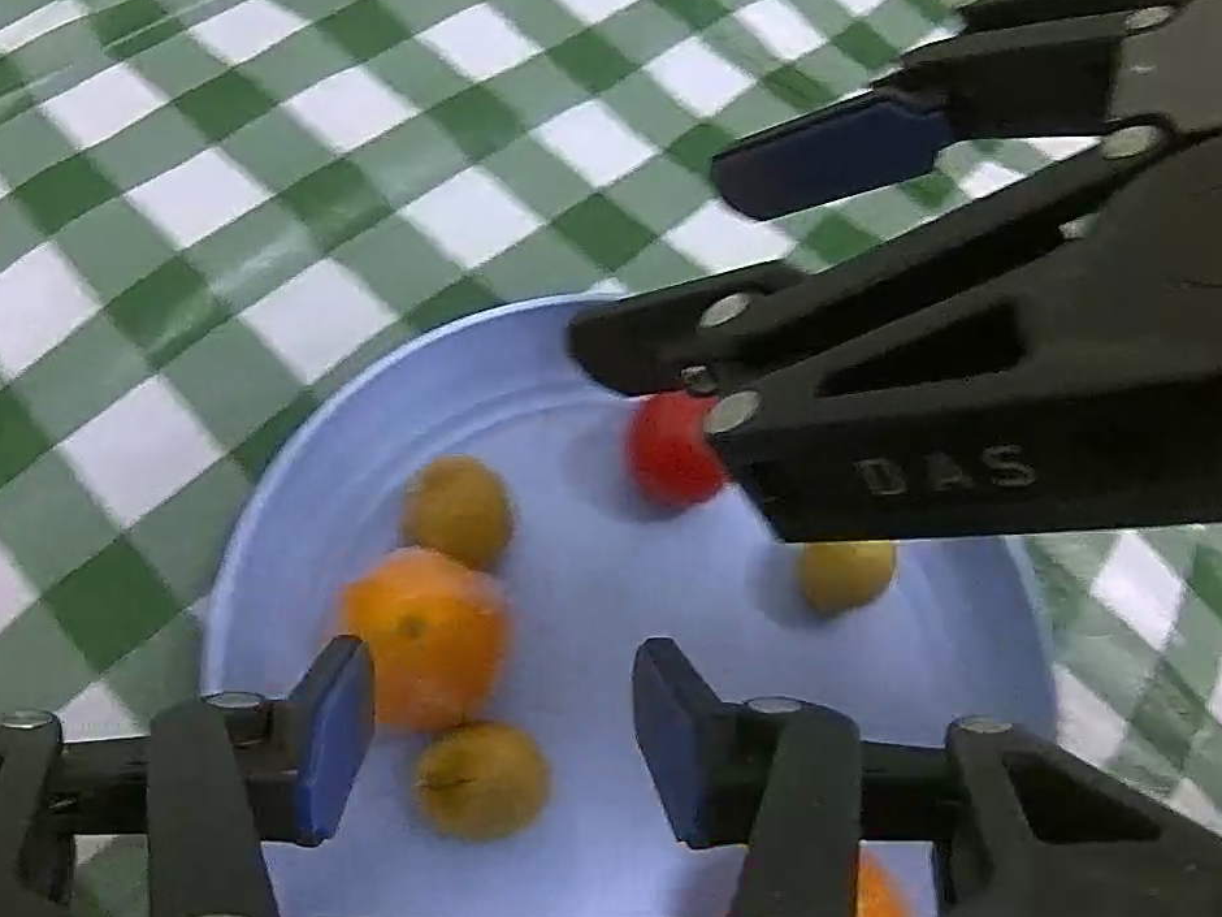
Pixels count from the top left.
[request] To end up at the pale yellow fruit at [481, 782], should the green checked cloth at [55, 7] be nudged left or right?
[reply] Right
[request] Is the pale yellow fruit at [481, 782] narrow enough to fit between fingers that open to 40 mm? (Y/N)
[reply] Y
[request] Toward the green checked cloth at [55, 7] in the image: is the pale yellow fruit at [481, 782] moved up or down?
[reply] Up
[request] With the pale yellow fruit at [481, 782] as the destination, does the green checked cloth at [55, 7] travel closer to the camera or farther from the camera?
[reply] Closer
